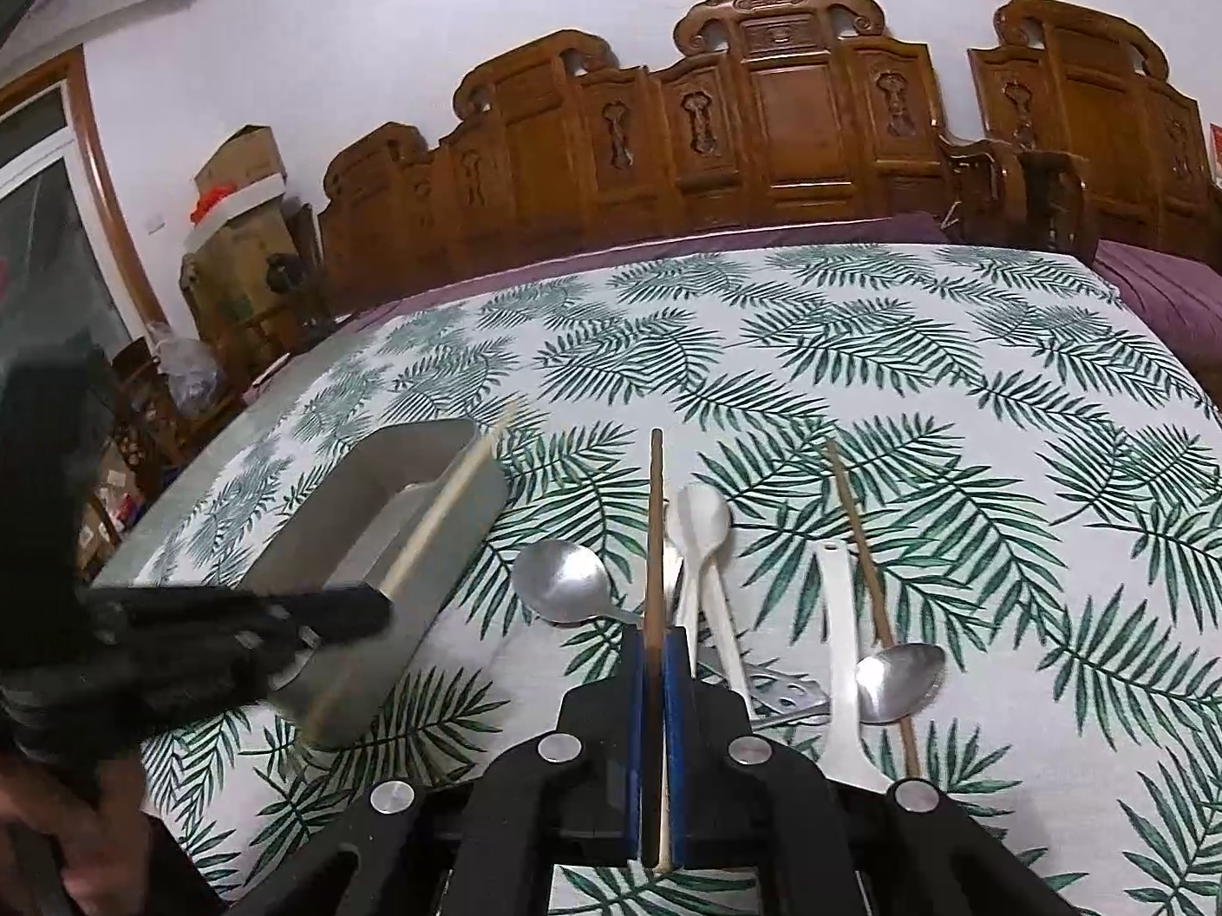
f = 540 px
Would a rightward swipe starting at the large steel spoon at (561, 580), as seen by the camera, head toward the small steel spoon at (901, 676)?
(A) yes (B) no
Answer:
(A)
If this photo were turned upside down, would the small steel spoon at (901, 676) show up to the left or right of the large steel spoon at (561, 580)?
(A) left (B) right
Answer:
(A)
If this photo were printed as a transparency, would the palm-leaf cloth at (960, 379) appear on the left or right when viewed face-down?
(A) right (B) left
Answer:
(B)
